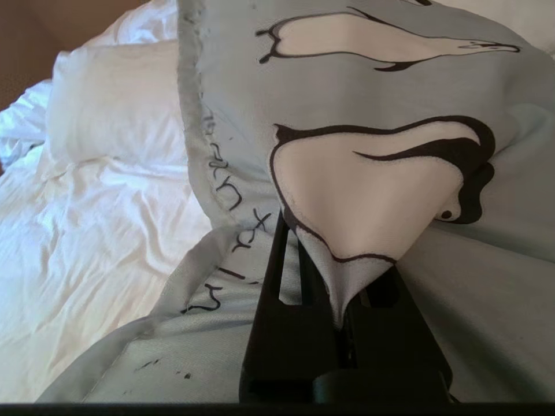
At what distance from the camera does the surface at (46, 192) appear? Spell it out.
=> One hundred thirteen centimetres
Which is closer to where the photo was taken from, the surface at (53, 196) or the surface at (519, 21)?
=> The surface at (519, 21)
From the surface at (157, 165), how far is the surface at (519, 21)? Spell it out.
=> Eighty-two centimetres
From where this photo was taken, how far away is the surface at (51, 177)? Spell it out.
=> One hundred seventeen centimetres
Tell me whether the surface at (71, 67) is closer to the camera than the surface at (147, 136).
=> No
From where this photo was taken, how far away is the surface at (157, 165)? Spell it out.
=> Ninety-six centimetres
